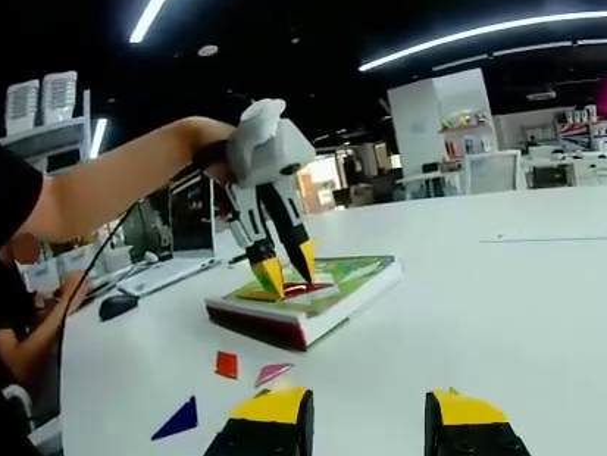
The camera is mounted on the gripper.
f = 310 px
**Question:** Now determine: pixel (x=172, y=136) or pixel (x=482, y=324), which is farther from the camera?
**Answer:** pixel (x=172, y=136)

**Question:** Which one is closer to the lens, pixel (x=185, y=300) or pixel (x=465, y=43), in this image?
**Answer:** pixel (x=185, y=300)

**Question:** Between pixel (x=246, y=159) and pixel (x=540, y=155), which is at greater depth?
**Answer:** pixel (x=540, y=155)

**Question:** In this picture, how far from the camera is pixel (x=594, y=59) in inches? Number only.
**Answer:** 116.8

